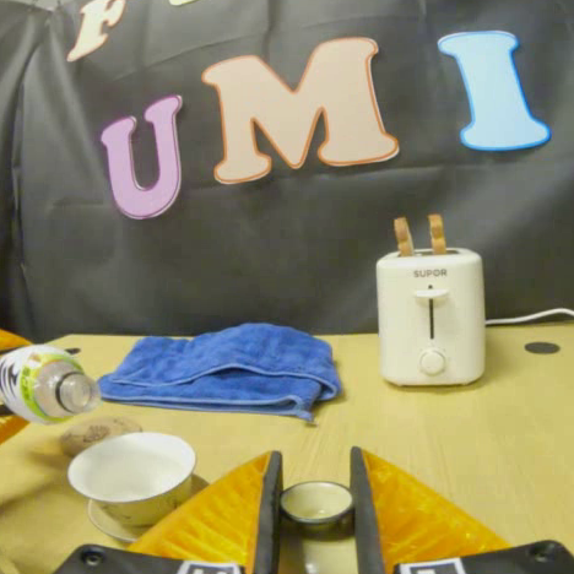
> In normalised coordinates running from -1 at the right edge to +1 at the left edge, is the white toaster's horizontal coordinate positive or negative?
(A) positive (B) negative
B
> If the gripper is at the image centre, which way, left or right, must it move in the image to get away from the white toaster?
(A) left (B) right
A
